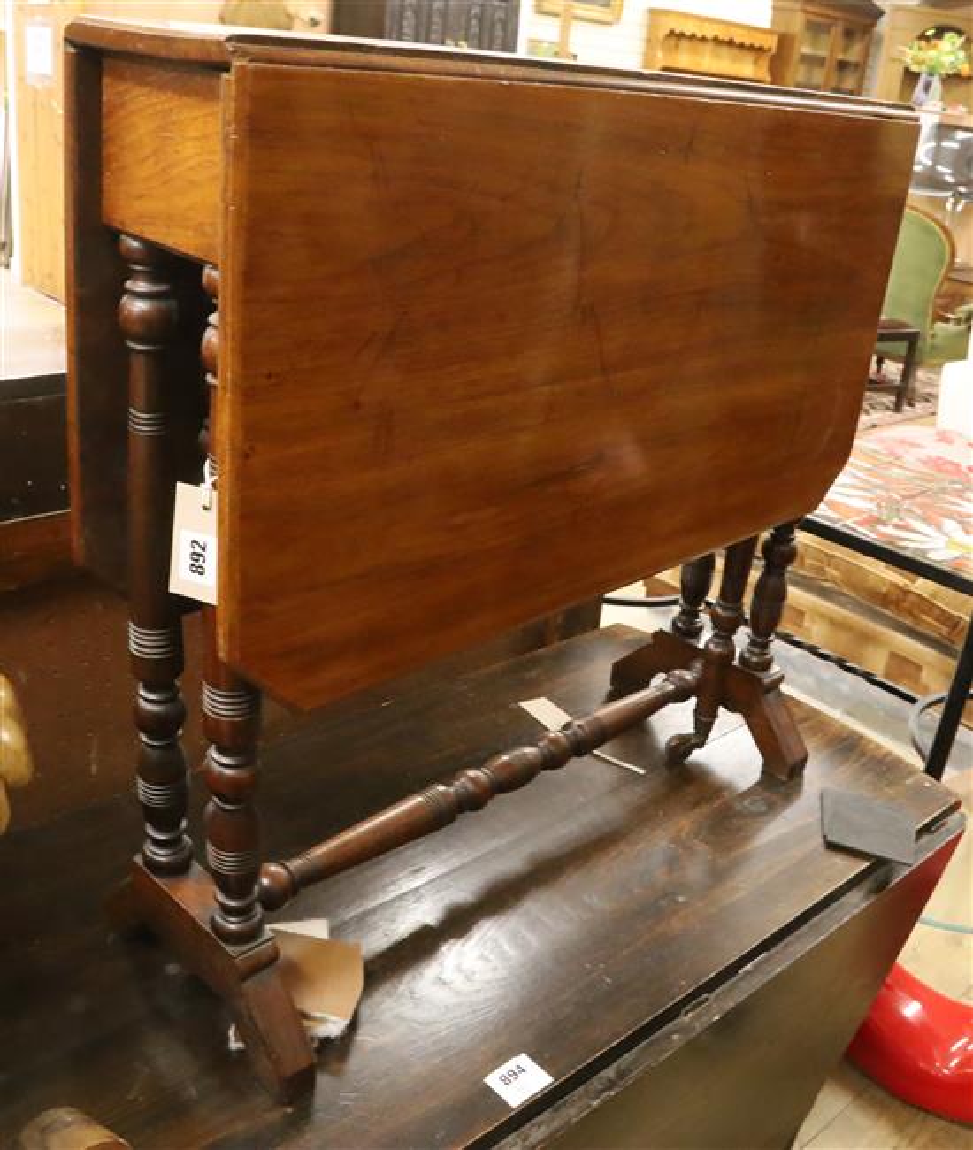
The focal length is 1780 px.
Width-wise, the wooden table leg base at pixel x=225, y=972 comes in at 0.2 ft.
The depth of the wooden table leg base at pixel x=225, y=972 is 4.6 ft.
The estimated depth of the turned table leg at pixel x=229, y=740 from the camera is 4.4 ft.
